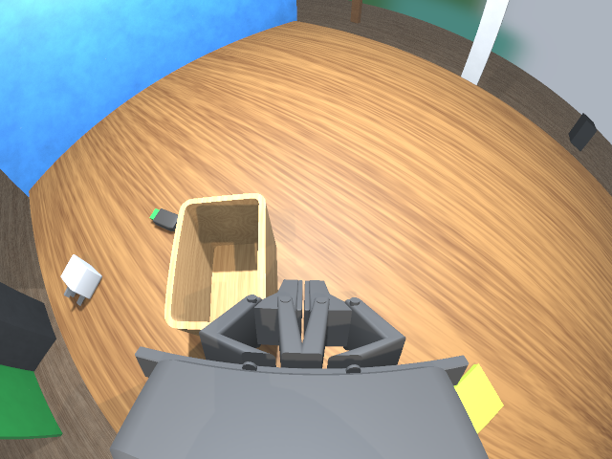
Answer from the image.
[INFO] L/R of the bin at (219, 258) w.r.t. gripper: left
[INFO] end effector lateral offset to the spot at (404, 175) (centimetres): right 13.6
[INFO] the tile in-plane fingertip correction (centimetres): right 18.1, down 14.6
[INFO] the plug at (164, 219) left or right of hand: left
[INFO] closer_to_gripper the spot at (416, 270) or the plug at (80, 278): spot at (416, 270)
